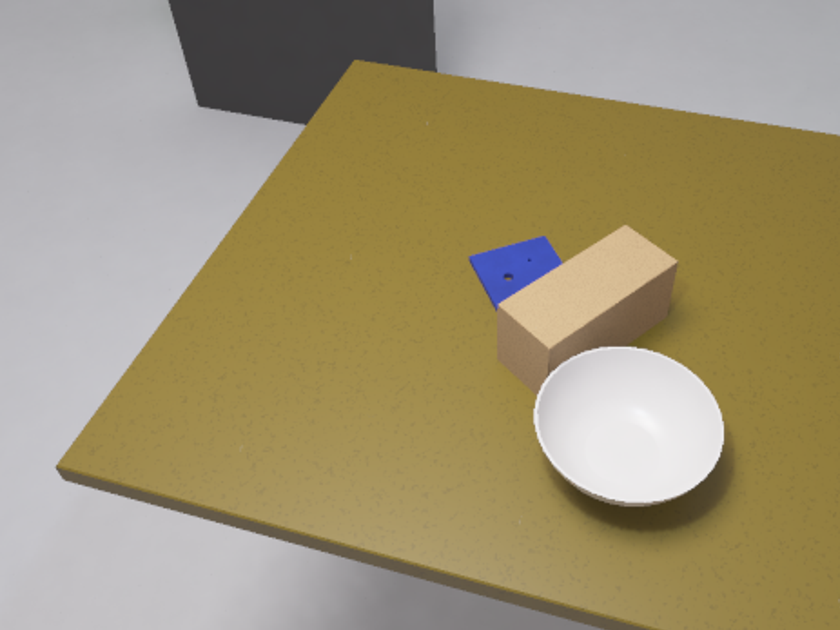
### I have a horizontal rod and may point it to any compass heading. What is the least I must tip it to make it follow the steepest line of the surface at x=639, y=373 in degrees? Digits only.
60

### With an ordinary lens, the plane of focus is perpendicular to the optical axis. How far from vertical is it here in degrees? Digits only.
48

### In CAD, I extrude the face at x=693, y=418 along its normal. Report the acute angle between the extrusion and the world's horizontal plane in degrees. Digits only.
34

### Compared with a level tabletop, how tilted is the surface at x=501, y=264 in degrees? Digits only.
1

